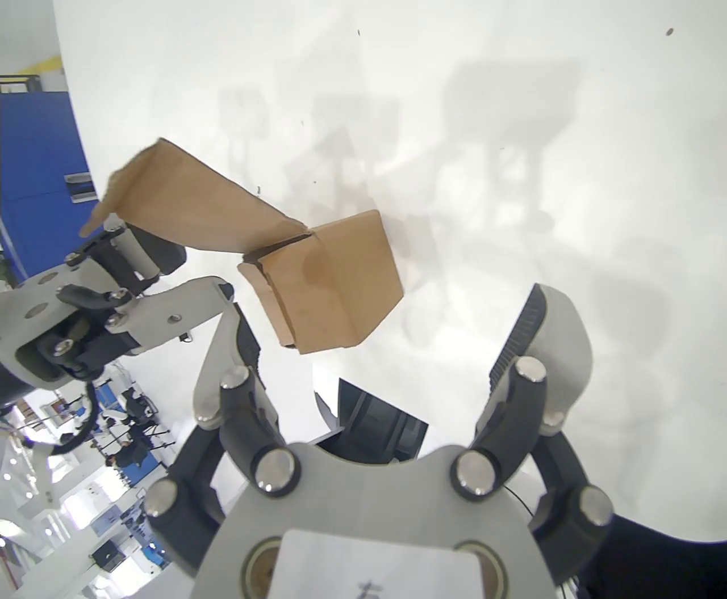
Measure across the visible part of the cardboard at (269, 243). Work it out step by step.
Physical span: about 17.3 cm
Opposite edges: (126, 165), (389, 310)
Span in the image = sqrt((389 - 126)^2 + (310 - 165)^2) = 300 px
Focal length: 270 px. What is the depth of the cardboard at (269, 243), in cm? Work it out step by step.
Depth = focal length * physical span / span in the image = 270 * 17.3 / 300 = 15.6 cm
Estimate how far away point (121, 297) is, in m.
0.12
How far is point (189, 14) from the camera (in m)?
0.23
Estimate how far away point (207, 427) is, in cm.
7.7
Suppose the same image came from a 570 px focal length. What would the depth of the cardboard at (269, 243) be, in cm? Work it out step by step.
Depth = focal length * physical span / span in the image = 570 * 17.3 / 300 = 32.9 cm
